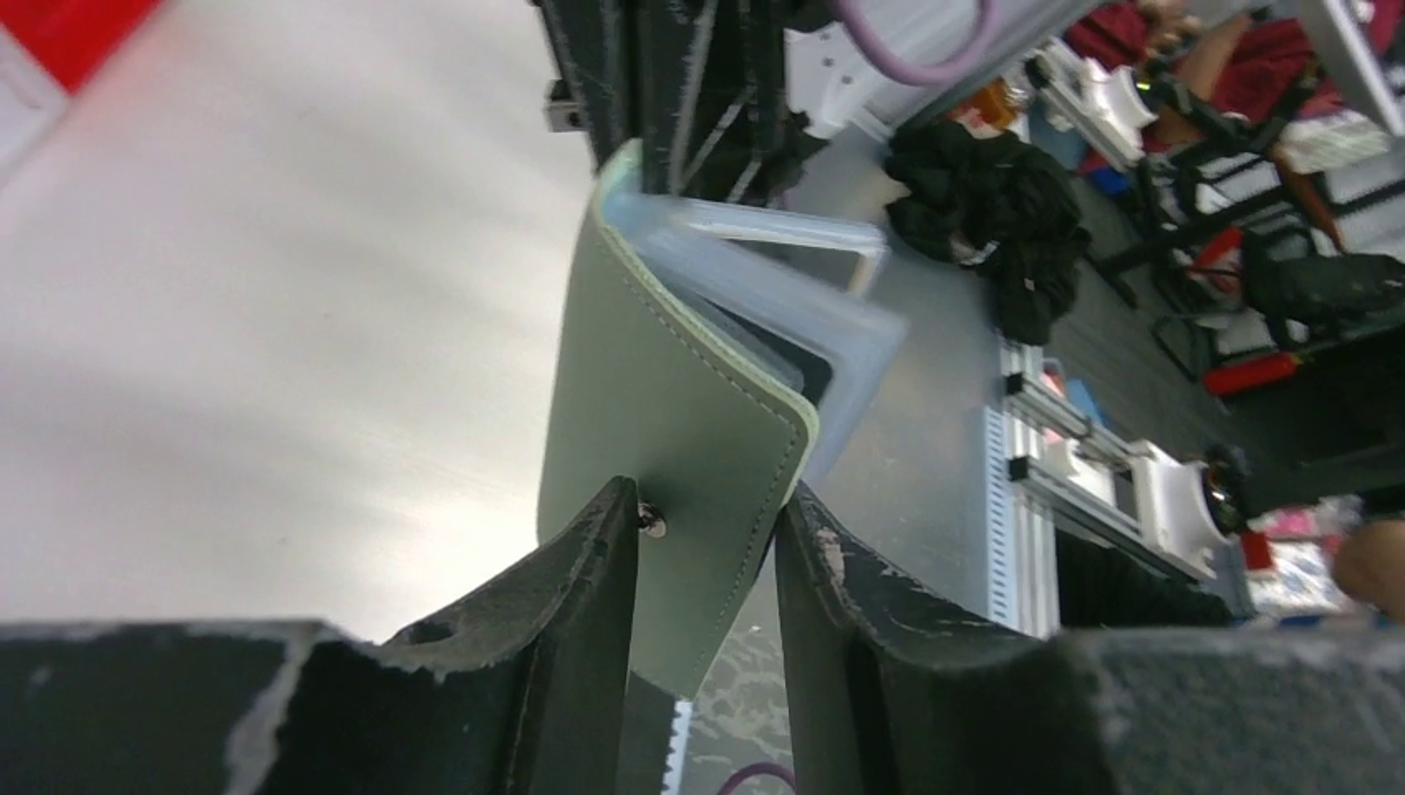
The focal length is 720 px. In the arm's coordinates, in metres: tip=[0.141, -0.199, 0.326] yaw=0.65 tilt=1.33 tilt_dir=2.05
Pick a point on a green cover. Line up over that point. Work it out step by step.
Green cover: pixel (675, 418)
Where the gripper would land: (705, 489)
Gap right in the picture ≈ -0.012 m
Gap up in the picture ≈ 0.010 m
Picture right, in the arm's axes = (cos(yaw), sin(yaw)) = (cos(0.65), sin(0.65)) = (0.796, 0.605)
Picture up, in the arm's axes = (-sin(yaw), cos(yaw)) = (-0.605, 0.796)
Move = gap right * picture right + gap up * picture up = -0.012 * (0.796, 0.605) + 0.010 * (-0.605, 0.796) = (-0.016, 0.001) m
Goal = tip + move = (0.141, -0.199) + (-0.016, 0.001) = (0.125, -0.198) m
Distance to move = sqrt((-0.016)^2 + 0.001^2) = 0.016 m
Lined up before the move (within 0.02 m)? 0.016 < 0.02, so yes
